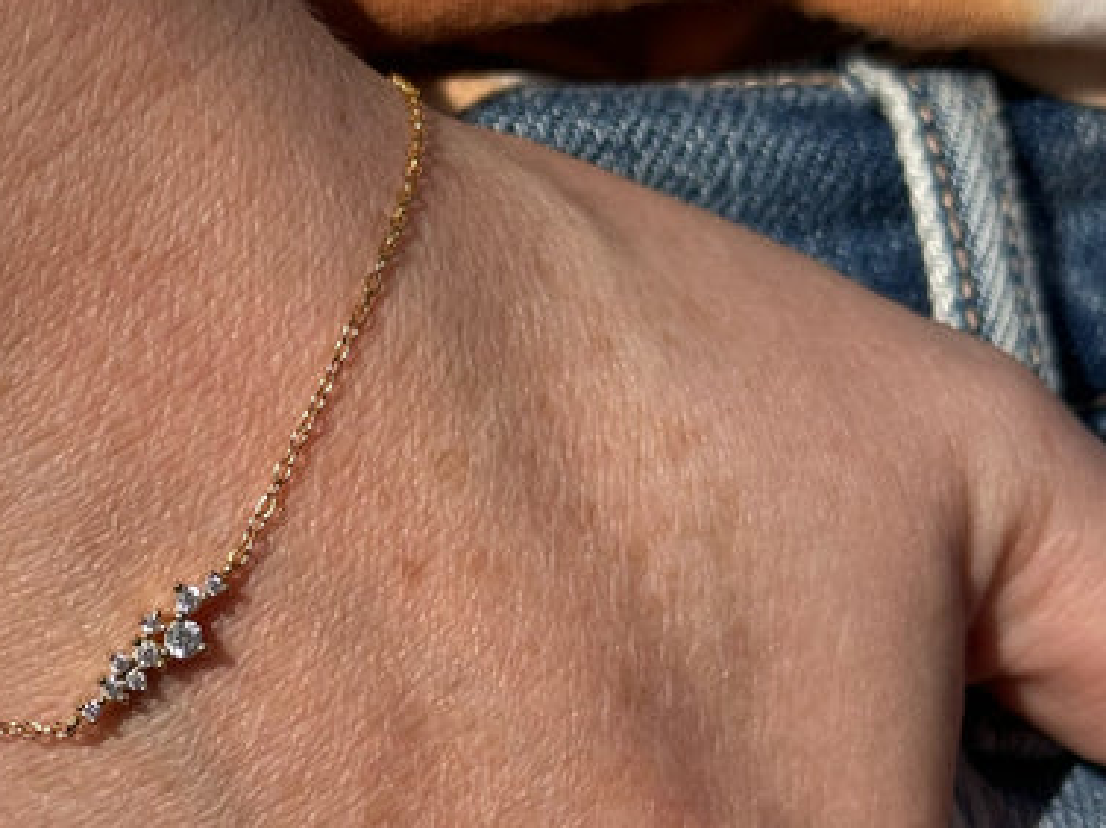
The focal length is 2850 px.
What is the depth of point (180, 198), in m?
0.215
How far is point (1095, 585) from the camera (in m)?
0.239
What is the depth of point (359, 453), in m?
0.220
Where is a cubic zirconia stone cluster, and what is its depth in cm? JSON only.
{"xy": [154, 647], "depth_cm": 21.8}
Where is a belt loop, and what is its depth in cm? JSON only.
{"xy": [966, 204], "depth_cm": 24.6}
